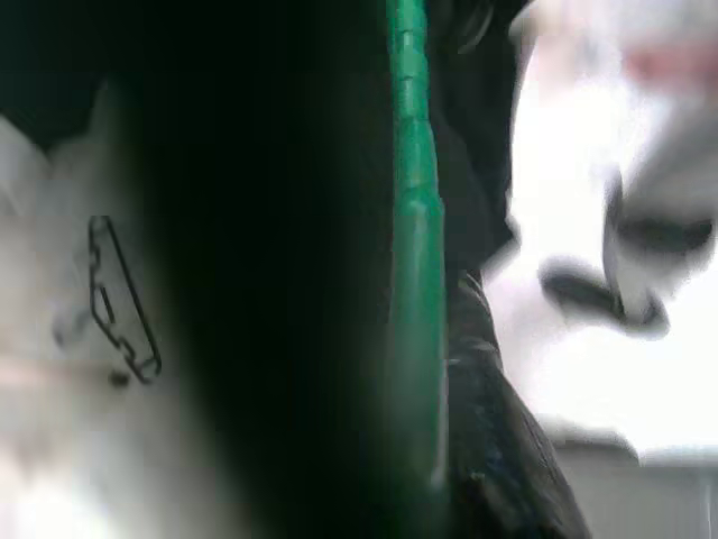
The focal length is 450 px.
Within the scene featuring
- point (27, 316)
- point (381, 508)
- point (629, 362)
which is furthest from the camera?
point (27, 316)

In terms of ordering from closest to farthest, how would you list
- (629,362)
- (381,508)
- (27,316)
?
(381,508) < (629,362) < (27,316)

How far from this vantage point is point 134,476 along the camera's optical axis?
830 mm

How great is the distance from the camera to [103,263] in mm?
894

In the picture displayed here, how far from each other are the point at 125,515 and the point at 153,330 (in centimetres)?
33.9

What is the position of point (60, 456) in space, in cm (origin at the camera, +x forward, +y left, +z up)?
(84.9, 56.5, -34.8)

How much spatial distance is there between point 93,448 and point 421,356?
38.41 inches

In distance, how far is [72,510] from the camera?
2.729 feet

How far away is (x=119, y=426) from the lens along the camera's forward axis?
0.84 m

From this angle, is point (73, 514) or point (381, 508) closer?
point (381, 508)

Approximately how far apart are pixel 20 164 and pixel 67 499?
70.1cm

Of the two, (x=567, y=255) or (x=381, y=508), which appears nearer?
(x=381, y=508)

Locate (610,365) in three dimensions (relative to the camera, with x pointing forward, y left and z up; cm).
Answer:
(76.4, -43.2, -15.9)

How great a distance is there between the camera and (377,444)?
4.05 inches

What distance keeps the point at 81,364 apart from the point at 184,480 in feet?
0.99

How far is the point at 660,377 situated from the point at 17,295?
1207 millimetres

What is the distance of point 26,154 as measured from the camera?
3.216 feet

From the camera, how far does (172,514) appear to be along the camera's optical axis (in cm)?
81.2

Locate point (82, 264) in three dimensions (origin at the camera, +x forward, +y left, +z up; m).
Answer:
(0.900, 0.554, 0.016)

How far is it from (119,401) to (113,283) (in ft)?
0.74

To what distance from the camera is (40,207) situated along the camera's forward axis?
0.94 m

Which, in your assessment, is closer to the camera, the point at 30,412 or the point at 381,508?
the point at 381,508

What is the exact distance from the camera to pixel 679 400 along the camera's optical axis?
0.71 m
